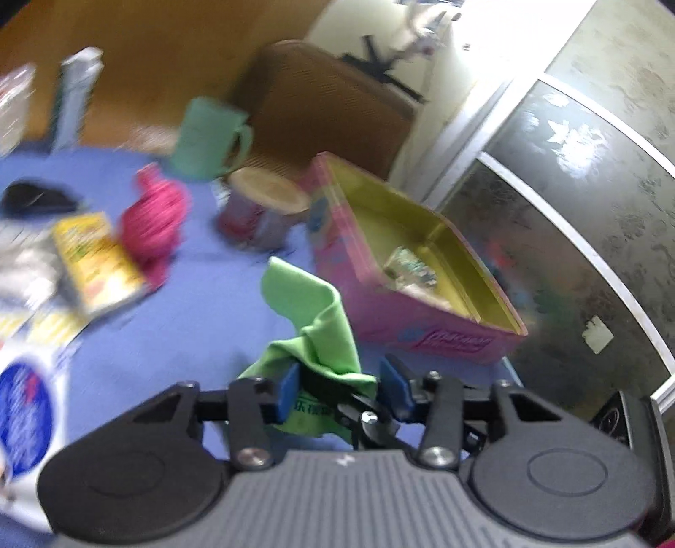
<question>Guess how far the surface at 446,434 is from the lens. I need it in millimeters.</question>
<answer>Somewhere near 66 millimeters.</answer>
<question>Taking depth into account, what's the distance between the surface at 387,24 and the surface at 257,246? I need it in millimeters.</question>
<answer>Around 452 millimeters.</answer>
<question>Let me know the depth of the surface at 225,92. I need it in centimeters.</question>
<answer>The camera is 38.1 centimeters from the surface at 225,92.</answer>
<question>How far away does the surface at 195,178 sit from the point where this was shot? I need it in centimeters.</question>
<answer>34.6 centimeters.</answer>
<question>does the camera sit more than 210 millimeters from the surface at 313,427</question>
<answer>nope</answer>
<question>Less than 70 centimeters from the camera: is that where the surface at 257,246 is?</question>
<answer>yep</answer>
